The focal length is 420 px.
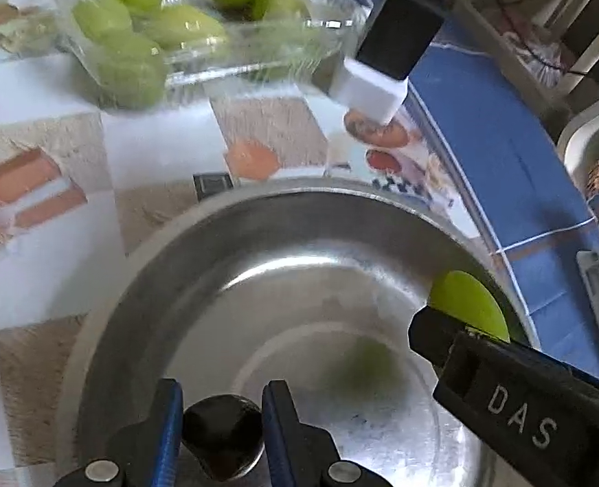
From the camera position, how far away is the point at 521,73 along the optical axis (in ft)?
1.497

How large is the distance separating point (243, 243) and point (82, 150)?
0.103 metres

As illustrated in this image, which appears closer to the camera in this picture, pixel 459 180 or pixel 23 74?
pixel 23 74

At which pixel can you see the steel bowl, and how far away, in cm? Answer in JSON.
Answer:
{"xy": [141, 292], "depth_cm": 15.1}

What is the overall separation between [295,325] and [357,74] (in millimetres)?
171

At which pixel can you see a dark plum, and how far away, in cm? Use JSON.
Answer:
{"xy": [222, 446], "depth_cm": 10.9}

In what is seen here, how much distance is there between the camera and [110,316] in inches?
5.39

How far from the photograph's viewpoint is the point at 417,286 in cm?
22.4

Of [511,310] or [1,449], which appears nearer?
[1,449]

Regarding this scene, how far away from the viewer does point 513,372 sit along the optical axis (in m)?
0.076

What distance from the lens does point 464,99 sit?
355 millimetres

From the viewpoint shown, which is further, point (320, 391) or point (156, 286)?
point (320, 391)

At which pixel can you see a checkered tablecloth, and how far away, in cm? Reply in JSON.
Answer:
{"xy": [45, 127], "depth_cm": 20.0}

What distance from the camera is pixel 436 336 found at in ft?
0.500

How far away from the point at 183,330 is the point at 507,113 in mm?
374

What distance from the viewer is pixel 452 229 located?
0.218 metres

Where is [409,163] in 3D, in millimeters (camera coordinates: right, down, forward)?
(76, -54, 278)

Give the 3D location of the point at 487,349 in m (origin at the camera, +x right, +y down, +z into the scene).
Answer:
(0.042, 0.022, 0.085)

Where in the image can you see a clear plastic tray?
(279, 51)

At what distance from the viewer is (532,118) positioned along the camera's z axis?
1.314ft

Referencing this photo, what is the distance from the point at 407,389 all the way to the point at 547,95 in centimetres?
44.6
